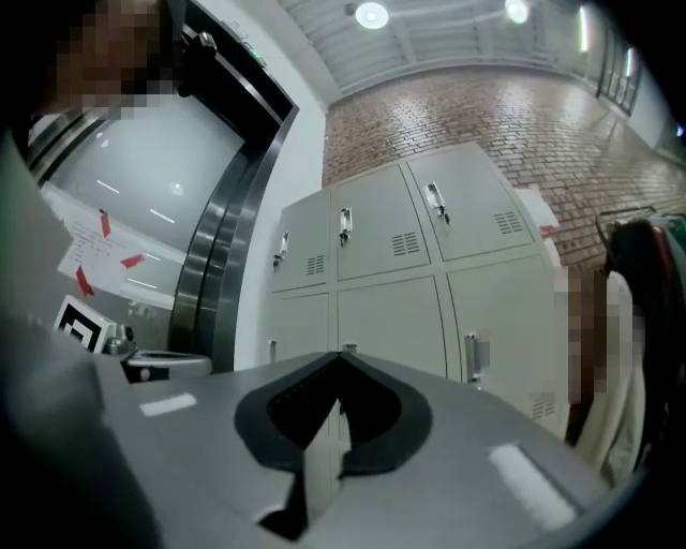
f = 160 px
- which farther the spot at [210, 294] vs the spot at [370, 127]: the spot at [370, 127]
- far object the spot at [360, 271] vs the spot at [437, 287]: the spot at [360, 271]
- range to the spot at [423, 361]: 30.4 cm
- camera-to-spot at [464, 291] distance: 31.0 cm
- the spot at [194, 264] depth estimate: 53.3 cm
